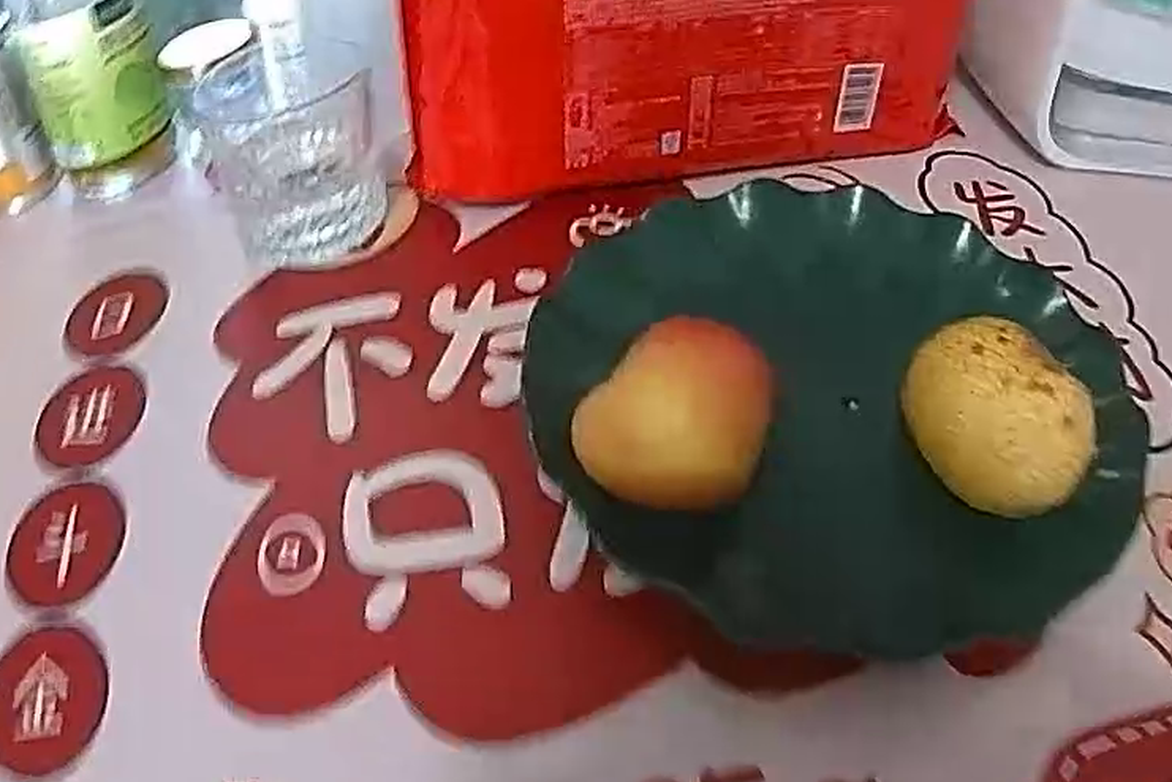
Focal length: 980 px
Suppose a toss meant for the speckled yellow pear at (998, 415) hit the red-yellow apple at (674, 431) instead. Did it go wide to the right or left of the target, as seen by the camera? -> Left.
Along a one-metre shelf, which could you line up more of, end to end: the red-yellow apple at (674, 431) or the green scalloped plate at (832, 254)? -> The red-yellow apple.
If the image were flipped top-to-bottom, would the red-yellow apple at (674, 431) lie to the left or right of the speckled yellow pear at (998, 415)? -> Left.
